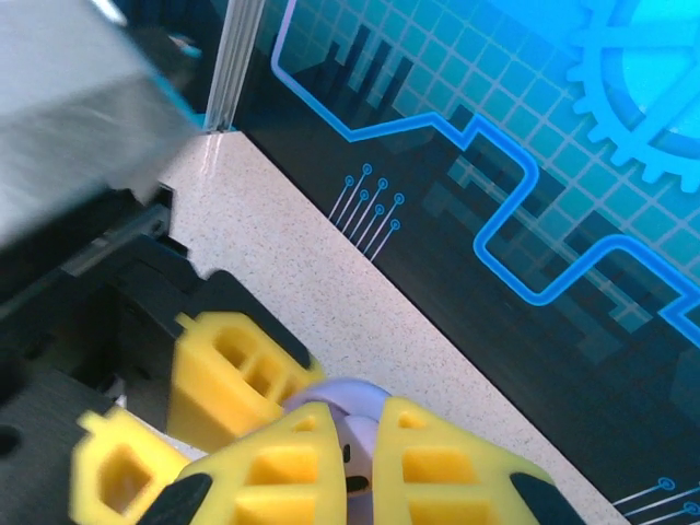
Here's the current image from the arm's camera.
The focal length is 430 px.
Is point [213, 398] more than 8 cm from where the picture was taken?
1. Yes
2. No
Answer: 1
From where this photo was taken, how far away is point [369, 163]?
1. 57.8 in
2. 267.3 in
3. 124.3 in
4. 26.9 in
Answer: 4
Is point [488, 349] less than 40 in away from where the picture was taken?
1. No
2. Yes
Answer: 2
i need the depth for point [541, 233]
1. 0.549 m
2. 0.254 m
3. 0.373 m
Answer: 1
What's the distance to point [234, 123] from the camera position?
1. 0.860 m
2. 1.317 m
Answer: 1
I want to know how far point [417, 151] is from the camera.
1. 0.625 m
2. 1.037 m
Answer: 1
